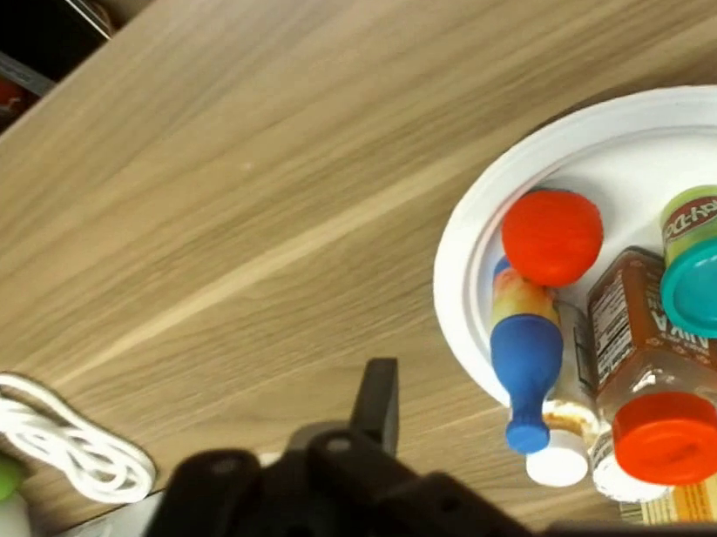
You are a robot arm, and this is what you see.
Suppose a haze effect is added that grows stronger toward the top of the picture; which of the red cap at pixel (670, 439) or the round orange plushie looks hazier?
A: the round orange plushie
B: the red cap
A
If the photo is flipped horizontally, on which side of the red cap at pixel (670, 439) would the round orange plushie appear: right or left?
A: left
B: right
B
Tallying items from right to left across the image, does the red cap at pixel (670, 439) get tallied before the round orange plushie?
A: yes
B: no
A
